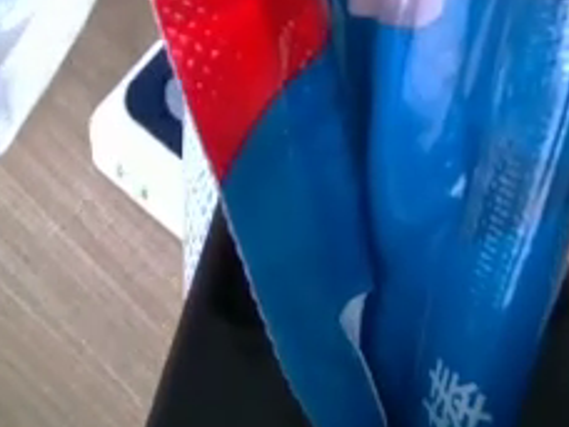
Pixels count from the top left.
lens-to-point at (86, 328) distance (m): 0.346
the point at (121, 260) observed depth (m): 0.353
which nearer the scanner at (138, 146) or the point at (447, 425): point at (447, 425)
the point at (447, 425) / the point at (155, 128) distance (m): 0.250
